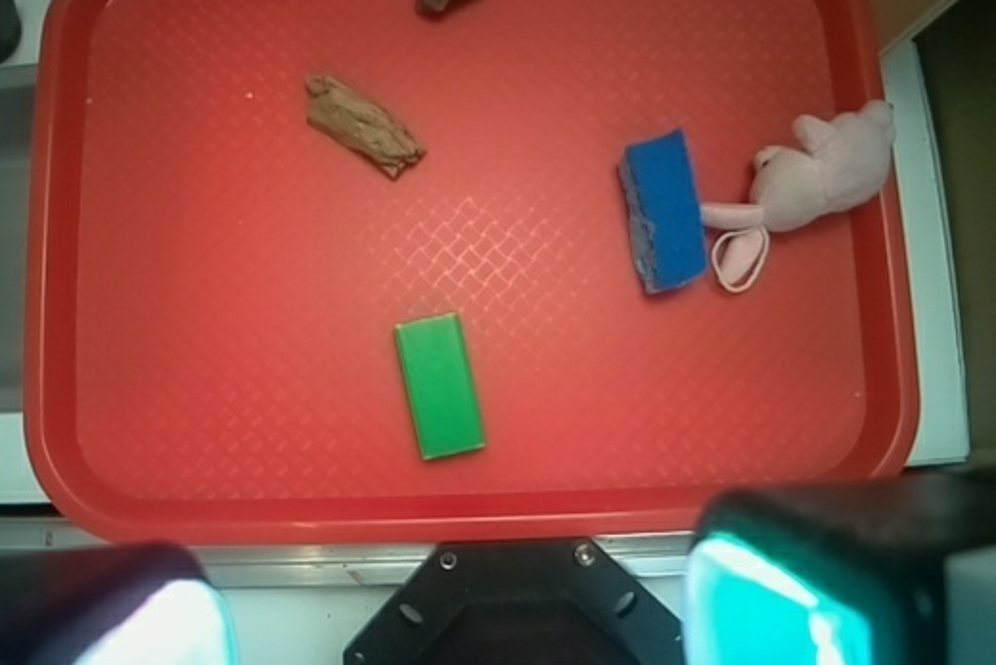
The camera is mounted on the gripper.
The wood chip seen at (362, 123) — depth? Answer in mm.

298 millimeters

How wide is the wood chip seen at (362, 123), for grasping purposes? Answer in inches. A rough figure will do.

1 inch

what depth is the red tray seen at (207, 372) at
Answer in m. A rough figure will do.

0.29 meters

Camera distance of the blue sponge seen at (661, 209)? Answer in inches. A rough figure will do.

11 inches

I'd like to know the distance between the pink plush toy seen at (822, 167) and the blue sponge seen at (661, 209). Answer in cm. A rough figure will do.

8 centimeters

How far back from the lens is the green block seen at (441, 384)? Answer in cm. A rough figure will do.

29 centimeters

